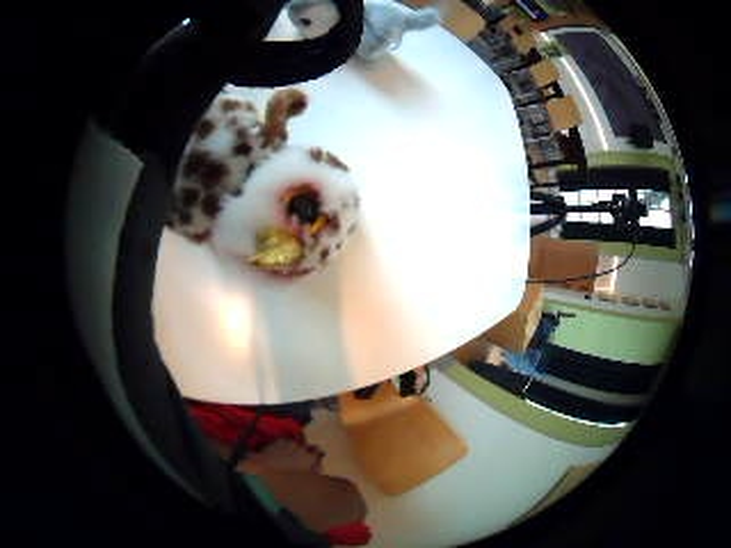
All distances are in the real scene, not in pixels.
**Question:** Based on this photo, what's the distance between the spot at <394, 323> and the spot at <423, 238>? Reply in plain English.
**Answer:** Roughly 0.109 m in a straight line.

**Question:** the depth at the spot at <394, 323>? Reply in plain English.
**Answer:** Looks like 0.204 m.

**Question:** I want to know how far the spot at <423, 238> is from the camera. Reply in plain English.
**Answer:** 0.201 m from the camera.

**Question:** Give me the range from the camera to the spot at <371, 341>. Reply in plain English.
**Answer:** 0.195 m, roughly.

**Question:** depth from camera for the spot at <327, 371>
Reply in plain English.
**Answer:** Close to 0.179 m.

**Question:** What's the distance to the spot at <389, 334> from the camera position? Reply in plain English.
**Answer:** That's 0.205 m.

